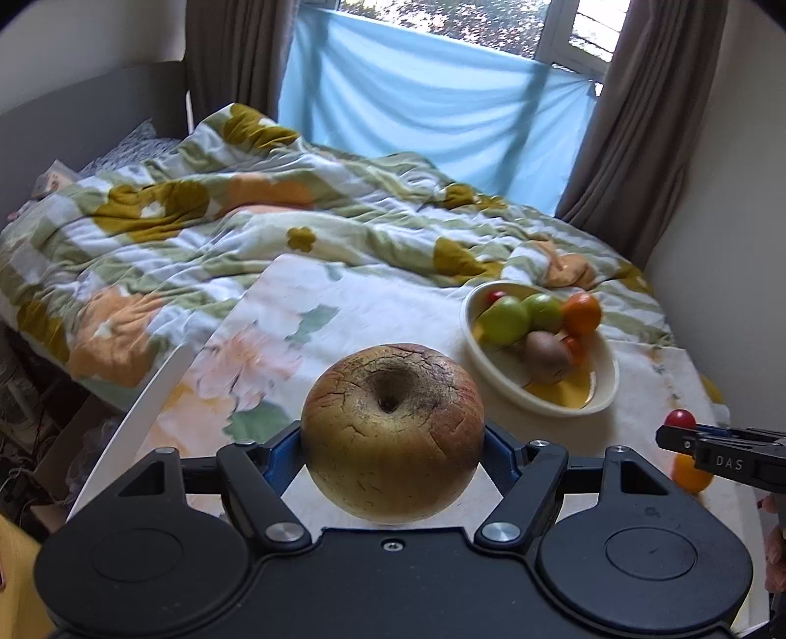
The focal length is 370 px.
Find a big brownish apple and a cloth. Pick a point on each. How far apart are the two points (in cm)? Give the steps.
Big brownish apple: pixel (391, 429), depth ~ 11.3 cm
Cloth: pixel (623, 187), depth ~ 116.9 cm
Offset across the image ~ 114.0 cm
Depth offset = 116.9 - 11.3 = 105.6 cm
Straight-line distance = sqrt(offset across the image**2 + depth offset**2) = sqrt(114.0**2 + 105.6**2) = 155.4 cm
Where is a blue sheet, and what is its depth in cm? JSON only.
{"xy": [500, 123], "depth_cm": 126.3}
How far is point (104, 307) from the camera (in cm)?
53.8
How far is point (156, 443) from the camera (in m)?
0.23
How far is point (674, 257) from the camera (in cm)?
104.7
